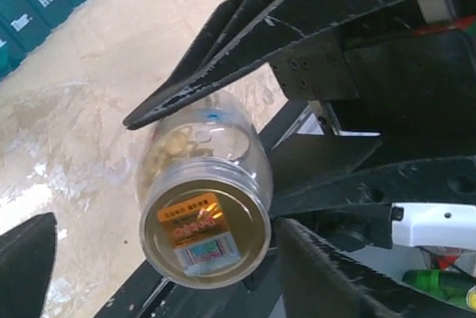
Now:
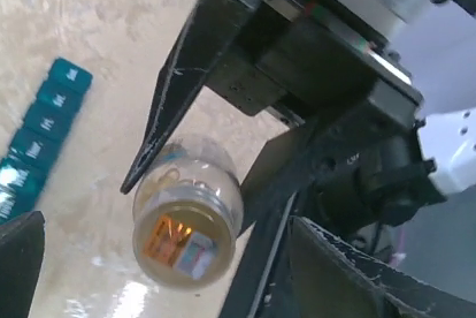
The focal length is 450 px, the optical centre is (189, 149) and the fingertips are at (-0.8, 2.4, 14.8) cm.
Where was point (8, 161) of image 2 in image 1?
out of view
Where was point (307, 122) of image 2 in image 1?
[355, 138]
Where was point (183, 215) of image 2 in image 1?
[226, 203]
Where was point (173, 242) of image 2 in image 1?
[200, 225]
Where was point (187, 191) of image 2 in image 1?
[237, 177]
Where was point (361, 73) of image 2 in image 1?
out of view
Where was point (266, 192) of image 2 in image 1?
[289, 196]
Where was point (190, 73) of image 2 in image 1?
[282, 29]
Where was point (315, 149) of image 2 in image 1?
[372, 175]
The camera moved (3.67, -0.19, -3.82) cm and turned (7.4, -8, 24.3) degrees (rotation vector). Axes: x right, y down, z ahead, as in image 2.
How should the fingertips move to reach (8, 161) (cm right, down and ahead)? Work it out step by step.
In image 1: out of view, so can't triangulate
Estimated depth ≈ 36.1 cm
Right of the camera = (x - centre x) · depth / focal length = (8 - 189) · 36.1 / 450 = -14.5 cm
Down from the camera = (y - centre y) · depth / focal length = (161 - 149) · 36.1 / 450 = 1.0 cm
Offset = (right, down, depth) - fingertips = (-14.5, 1.0, 36.1) - (-0.8, 2.4, 14.8) = (-13.7, -1.4, 21.3) cm
Between the fingers? no
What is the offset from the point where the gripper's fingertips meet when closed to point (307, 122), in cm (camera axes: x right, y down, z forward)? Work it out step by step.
In image 1: (355, 138)
Lens distortion: small
Without the rotation = (355, 138) rotated by (-7.4, 8, -24.3) degrees = (419, 111)
Shift in x = 419 - 307 = 112 px
Pixels from centre = 419 - 189 = 230 px
Depth = (focal length · move right - pixels from centre · move ahead) / shift = (450 · 3.67 - 230 · (-3.82)) / 112 = (1651.5 - (-878.6)) / 112 = 2530.1 / 112 = 22.6 cm
Right of the camera = (x - centre x) · depth / focal length = (307 - 189) · 22.6 / 450 = 5.9 cm
Down from the camera = (y - centre y) · depth / focal length = (122 - 149) · 22.6 / 450 = -1.4 cm
Offset = (right, down, depth) - fingertips = (5.9, -1.4, 22.6) - (-0.8, 2.4, 14.8) = (6.7, -3.8, 7.8) cm
Between the fingers? no
